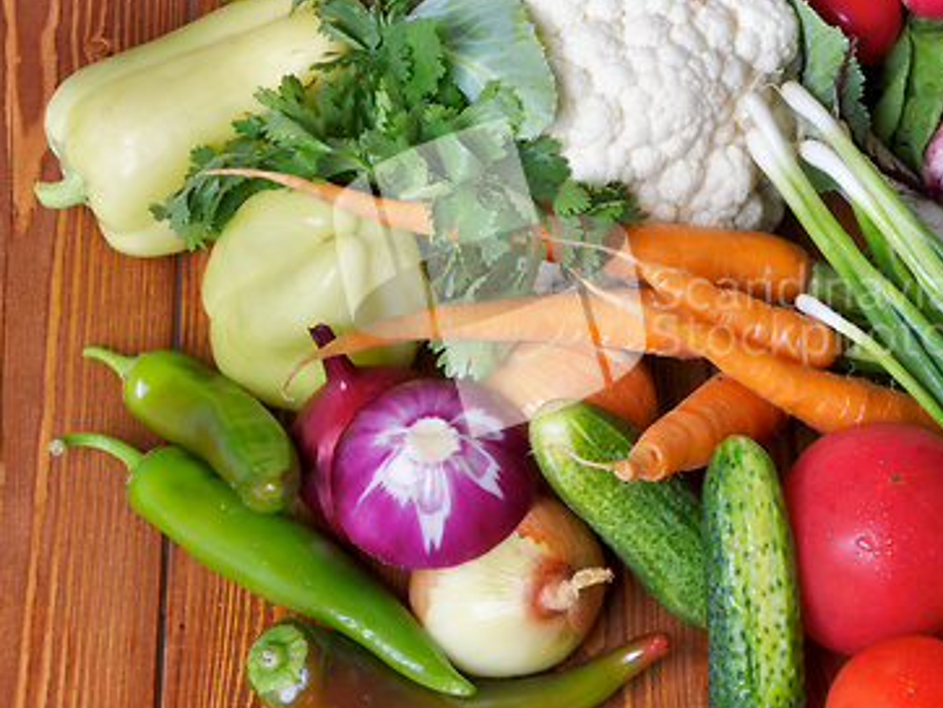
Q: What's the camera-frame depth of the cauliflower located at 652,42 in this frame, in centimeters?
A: 60.6 cm.
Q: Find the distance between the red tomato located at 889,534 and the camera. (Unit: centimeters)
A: 56.1 cm.
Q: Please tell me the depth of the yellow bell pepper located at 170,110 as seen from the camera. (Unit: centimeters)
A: 62.1 cm.
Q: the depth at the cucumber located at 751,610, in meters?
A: 0.550 m.
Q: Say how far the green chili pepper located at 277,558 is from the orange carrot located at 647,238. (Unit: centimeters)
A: 16.5 cm.
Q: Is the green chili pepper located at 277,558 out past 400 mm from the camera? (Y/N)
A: Y.
